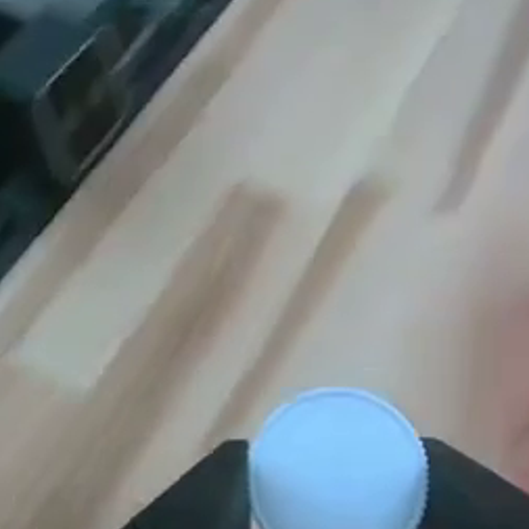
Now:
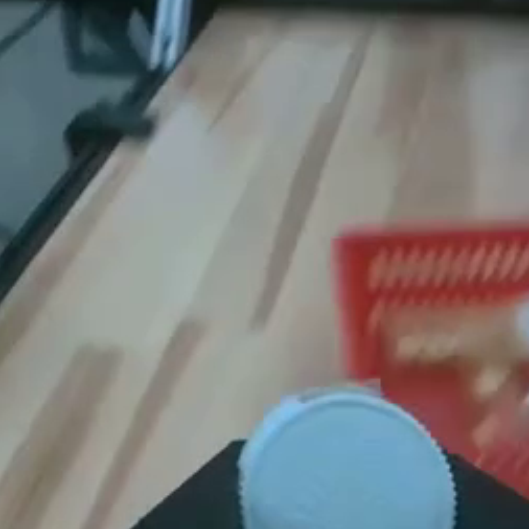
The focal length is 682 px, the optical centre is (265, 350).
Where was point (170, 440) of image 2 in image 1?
[332, 328]
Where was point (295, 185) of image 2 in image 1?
[511, 30]
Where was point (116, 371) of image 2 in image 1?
[274, 227]
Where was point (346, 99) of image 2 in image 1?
out of view
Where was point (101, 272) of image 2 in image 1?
[268, 91]
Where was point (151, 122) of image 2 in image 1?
out of view
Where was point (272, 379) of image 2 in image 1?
[455, 283]
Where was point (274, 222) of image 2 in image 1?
[480, 76]
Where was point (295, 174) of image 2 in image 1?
[513, 15]
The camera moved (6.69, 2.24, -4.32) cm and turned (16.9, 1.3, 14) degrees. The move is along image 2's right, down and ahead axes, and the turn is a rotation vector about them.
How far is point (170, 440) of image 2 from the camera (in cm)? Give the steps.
In image 1: (332, 328)
Lens distortion: small
With the camera's turn undone = (332, 328) rotated by (-16.9, -1.3, -14) degrees = (336, 517)
Parallax in x = 336 - 170 = 166 px
Pixels from centre = 336 - 265 = 71 px
Depth = (focal length · move right - pixels from centre · move ahead) / parallax = (682 · 6.69 - 71 · (-4.32)) / 166 = (4562.58 - (-306.72)) / 166 = 4869.3 / 166 = 29.3 cm
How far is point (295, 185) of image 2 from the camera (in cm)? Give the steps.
In image 1: (511, 30)
Lens distortion: small
With the camera's turn undone = (511, 30) rotated by (-16.9, -1.3, -14) degrees = (418, 209)
Parallax in x = 418 - 295 = 123 px
Pixels from centre = 418 - 265 = 153 px
Depth = (focal length · move right - pixels from centre · move ahead) / parallax = (682 · 6.69 - 153 · (-4.32)) / 123 = (4562.58 - (-660.96)) / 123 = 5223.54 / 123 = 42.5 cm
